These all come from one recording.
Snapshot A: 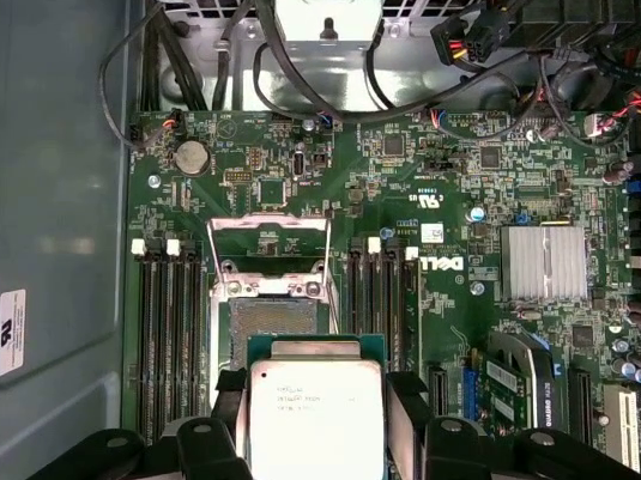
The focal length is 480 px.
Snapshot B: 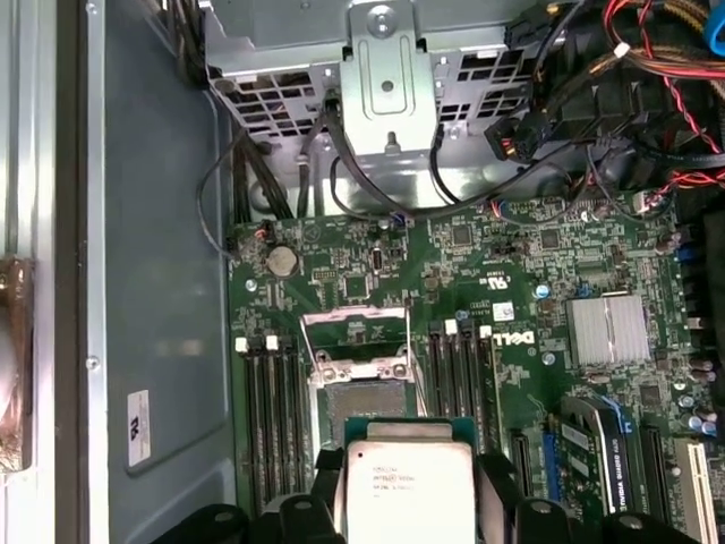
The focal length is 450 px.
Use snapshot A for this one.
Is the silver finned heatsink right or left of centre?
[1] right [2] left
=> 1
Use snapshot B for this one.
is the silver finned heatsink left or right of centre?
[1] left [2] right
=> 2
